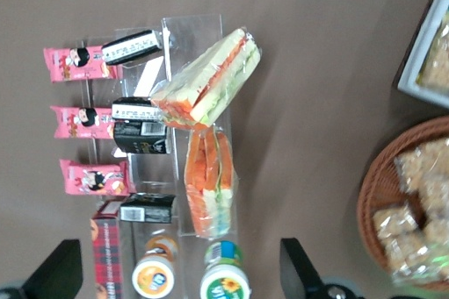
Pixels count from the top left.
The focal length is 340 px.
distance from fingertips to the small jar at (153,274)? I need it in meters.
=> about 0.331 metres
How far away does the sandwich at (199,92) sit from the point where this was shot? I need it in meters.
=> about 0.333 metres
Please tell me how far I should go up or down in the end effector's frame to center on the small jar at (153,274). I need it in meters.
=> down: 0.180 metres
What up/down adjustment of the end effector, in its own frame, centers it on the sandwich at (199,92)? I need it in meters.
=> up: 0.063 metres
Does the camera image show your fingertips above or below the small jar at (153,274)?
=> above
